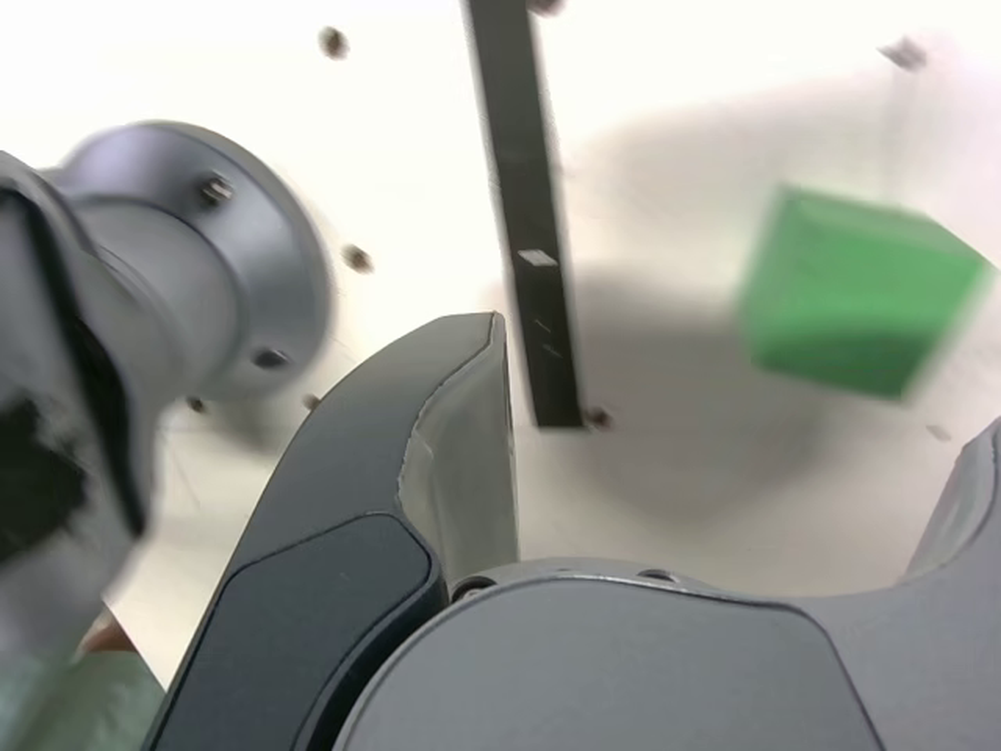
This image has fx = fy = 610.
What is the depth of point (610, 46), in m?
0.164
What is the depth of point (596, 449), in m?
0.233
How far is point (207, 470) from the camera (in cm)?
28.7
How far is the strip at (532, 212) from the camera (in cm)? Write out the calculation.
True size ≈ 1.6 cm
Edge pixels: (503, 216), (555, 209)
Apparent size = √((555 − 503)² + (216 − 209)²) = 52 px
Distance = focal length × true size / apparent size = 610 × 1.6 / 52 = 18.8 cm
